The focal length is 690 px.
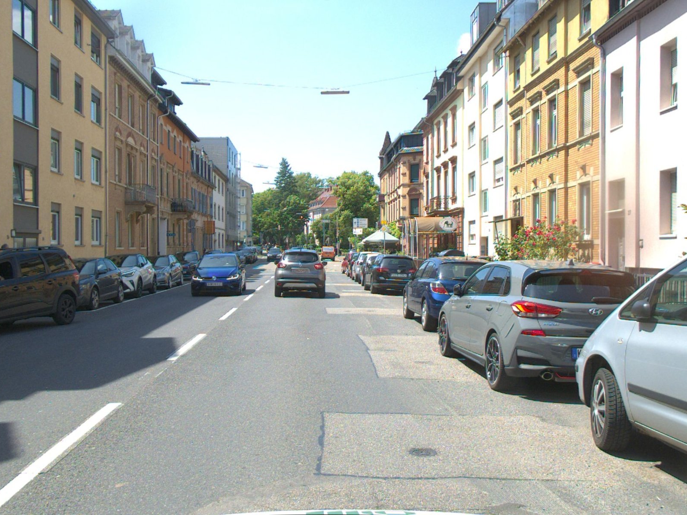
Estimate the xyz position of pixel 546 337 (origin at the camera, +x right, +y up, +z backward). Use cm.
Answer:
(215, -81, -743)

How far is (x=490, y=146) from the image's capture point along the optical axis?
36.3 m

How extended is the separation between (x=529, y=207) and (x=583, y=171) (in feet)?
19.1

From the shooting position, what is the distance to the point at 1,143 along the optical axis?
72.9ft

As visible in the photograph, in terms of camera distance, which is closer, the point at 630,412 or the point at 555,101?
the point at 630,412

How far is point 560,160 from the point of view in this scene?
25701 mm

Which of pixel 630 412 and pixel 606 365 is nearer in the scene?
pixel 630 412

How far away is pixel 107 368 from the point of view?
931cm

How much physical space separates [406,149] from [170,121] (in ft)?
92.2

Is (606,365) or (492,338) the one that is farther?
(492,338)

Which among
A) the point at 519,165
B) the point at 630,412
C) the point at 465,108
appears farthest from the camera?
the point at 465,108

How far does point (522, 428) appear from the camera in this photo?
6.40m

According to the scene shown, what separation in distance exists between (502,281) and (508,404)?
1265mm

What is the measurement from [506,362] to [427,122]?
155 feet

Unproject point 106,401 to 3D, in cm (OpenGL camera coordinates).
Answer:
(-244, -141, -707)

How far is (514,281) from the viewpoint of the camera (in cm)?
788

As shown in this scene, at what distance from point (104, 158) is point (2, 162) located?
1205 cm

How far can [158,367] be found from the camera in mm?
9023

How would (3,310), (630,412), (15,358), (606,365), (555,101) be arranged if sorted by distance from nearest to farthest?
1. (630,412)
2. (606,365)
3. (15,358)
4. (3,310)
5. (555,101)

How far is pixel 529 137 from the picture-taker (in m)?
29.2

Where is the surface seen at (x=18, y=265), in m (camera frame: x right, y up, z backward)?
(-6.58, -0.16, -13.85)

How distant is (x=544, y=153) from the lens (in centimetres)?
2717

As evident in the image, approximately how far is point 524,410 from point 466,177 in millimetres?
36139
